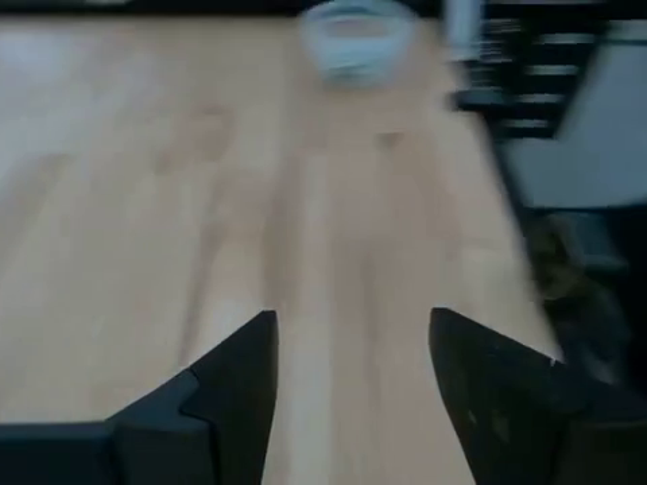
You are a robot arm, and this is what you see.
Point <282, 81> sits deeper in the scene than point <403, 380>, by 20.8 cm.
Along the optical axis, point <506, 204> is offset behind point <151, 354> by 8.7 cm.
Comparing point <22, 412> with point <154, 166>, the nearer to the camera is point <22, 412>.
The camera is separated from point <109, 208> by 34.3 cm.
Going straight from point <403, 380> to point <151, 354> covers 15.3 cm.
